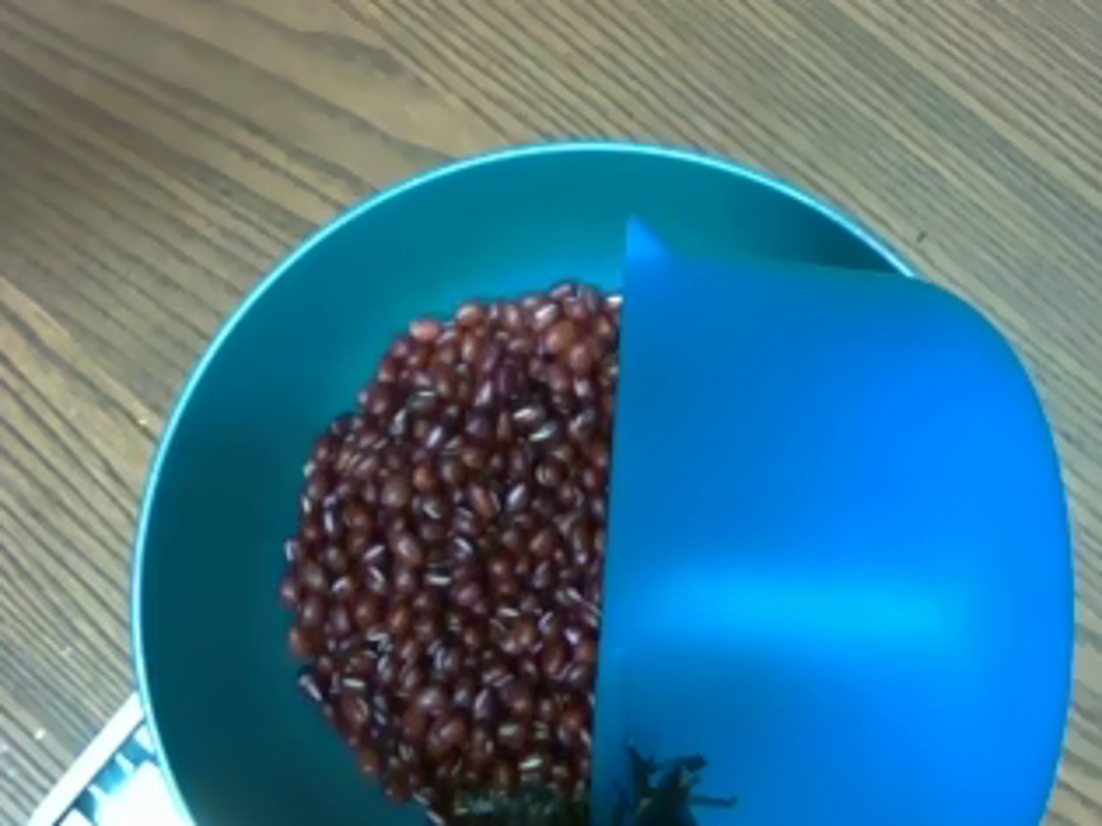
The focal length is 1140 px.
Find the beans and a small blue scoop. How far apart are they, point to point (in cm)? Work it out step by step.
Beans: pixel (449, 565), depth ~ 24.7 cm
Small blue scoop: pixel (844, 596), depth ~ 10.1 cm
Offset across the image ~ 5.9 cm
Depth offset = 24.7 - 10.1 = 14.6 cm
Distance = sqrt(offset across the image**2 + depth offset**2) = sqrt(5.9**2 + 14.6**2) = 15.7 cm
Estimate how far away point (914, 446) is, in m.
0.107
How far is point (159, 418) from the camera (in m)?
0.311
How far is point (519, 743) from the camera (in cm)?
24.7
